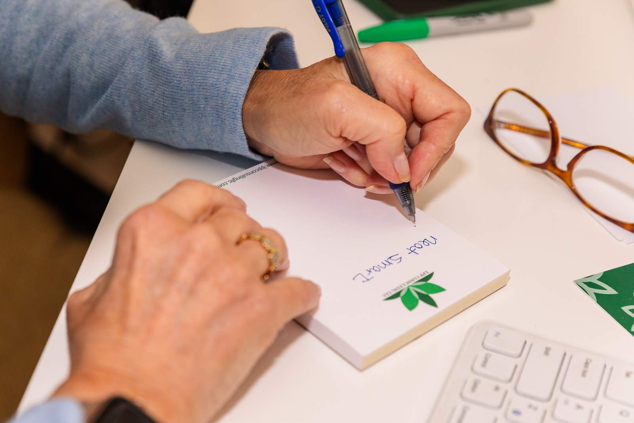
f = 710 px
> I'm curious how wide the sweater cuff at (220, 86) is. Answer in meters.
0.088
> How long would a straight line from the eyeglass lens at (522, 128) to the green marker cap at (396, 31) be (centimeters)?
13.0
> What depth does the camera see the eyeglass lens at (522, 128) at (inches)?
18.6
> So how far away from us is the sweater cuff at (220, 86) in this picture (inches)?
16.6
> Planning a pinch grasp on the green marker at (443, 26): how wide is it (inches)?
0.5
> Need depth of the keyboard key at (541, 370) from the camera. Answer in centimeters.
32.9
